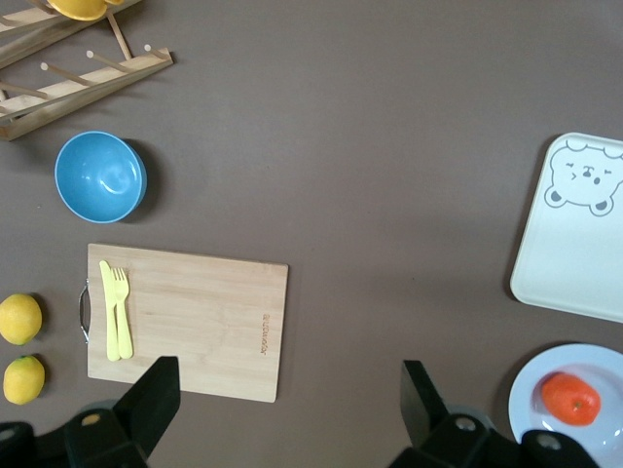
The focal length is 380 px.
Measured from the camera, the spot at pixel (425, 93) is 56.3 centimetres away.
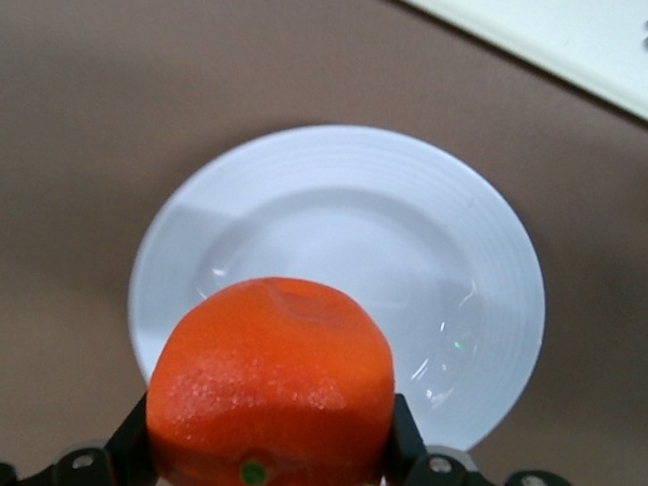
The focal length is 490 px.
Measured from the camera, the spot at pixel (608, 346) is 28.7 centimetres away.
